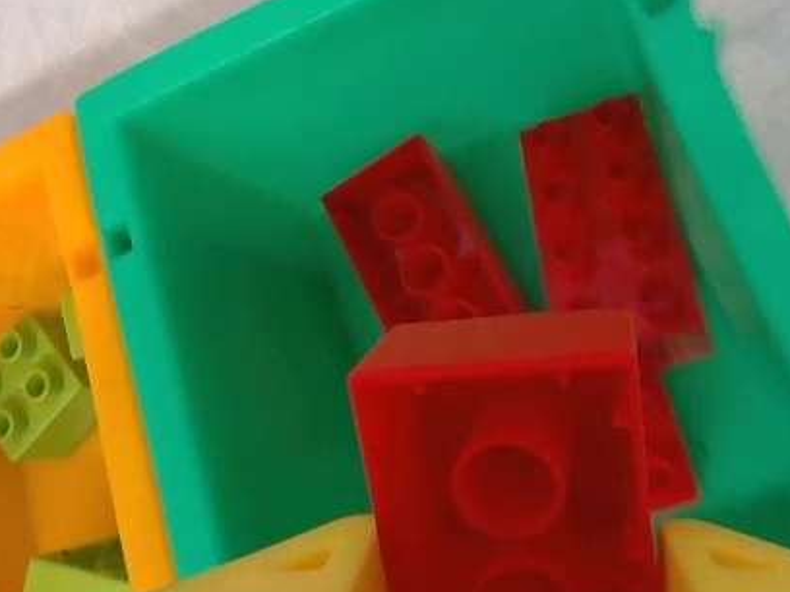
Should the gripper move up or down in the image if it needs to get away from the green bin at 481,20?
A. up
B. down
B
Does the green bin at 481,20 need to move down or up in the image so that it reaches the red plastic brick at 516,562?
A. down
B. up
A
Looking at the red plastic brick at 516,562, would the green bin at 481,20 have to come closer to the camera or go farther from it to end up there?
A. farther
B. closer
B
